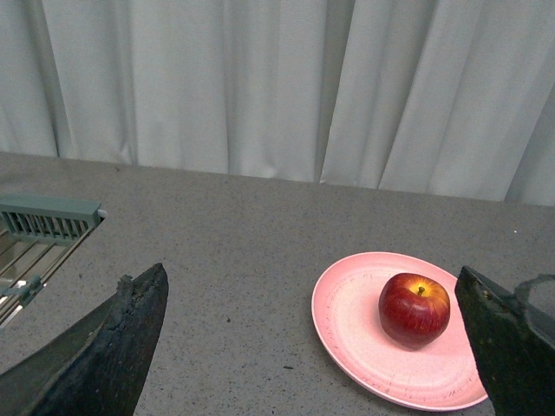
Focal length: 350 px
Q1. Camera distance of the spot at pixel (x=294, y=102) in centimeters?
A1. 65.9

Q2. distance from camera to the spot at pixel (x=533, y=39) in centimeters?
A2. 56.9

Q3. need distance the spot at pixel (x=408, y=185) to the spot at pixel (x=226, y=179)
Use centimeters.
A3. 38.3

